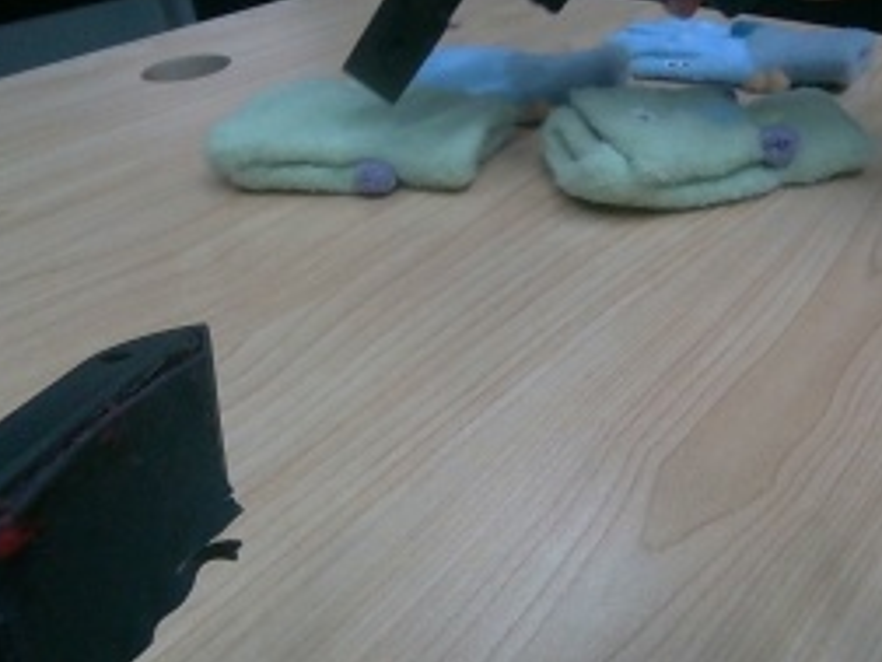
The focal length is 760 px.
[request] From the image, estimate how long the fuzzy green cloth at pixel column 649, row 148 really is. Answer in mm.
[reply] 120
